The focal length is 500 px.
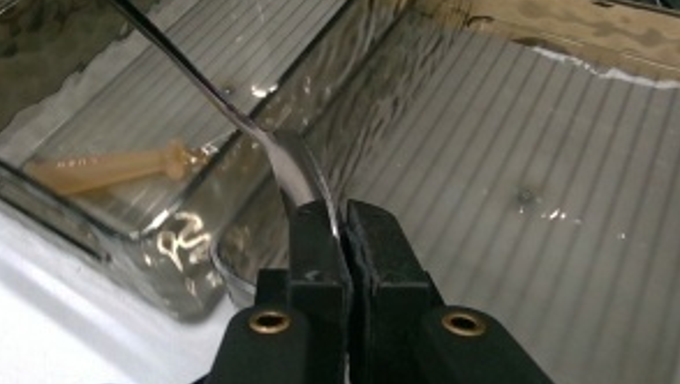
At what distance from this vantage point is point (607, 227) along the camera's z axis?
241mm

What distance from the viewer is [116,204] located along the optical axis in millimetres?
246

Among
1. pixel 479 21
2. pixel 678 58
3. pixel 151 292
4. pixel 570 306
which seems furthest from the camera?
pixel 479 21

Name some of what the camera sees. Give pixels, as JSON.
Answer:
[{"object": "spoon", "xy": [179, 54]}]

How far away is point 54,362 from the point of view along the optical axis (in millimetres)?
202

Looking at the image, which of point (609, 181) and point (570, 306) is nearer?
point (570, 306)

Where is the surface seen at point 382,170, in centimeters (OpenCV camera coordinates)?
(2.1, -1.1, 26.0)

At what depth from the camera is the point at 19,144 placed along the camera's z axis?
27.4cm

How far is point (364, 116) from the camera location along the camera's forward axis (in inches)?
8.79

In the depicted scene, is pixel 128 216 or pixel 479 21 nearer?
pixel 128 216

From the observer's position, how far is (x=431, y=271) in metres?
0.228

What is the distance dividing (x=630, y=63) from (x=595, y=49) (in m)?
0.020

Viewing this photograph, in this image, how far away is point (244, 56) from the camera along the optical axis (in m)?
0.315

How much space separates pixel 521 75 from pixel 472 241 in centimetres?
11.8

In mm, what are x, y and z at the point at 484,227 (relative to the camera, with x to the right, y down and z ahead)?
(66, 17, 241)

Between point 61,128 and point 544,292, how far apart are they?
27.0 centimetres

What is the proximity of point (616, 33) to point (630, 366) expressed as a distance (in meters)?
0.189

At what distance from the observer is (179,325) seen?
212mm
